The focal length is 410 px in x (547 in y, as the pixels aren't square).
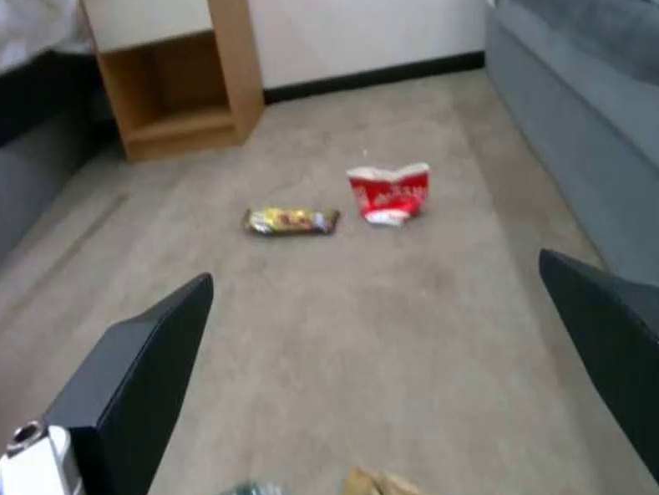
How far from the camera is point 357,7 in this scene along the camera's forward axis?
4.632ft

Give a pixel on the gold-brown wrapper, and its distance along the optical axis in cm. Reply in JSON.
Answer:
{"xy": [291, 221], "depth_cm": 86.1}

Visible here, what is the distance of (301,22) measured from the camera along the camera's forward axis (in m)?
1.45

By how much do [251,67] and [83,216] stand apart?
64.5 cm

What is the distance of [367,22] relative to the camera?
4.684 ft

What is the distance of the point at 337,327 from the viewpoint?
0.63m

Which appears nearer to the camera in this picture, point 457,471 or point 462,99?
point 457,471

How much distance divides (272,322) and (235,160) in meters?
0.65

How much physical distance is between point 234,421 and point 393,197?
43.2 cm

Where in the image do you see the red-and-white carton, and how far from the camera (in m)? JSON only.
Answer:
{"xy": [390, 192], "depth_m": 0.803}

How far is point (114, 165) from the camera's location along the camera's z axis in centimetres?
140.4

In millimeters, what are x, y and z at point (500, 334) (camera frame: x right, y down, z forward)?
(235, 89, 559)

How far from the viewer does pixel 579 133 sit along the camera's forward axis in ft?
2.09

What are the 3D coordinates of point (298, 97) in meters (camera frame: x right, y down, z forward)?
(-0.117, -0.428, 1.558)

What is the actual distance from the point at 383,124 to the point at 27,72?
962 mm

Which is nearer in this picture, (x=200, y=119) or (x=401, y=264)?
(x=401, y=264)

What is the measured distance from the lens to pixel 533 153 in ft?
2.97

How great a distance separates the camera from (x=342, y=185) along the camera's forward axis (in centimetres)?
97.8
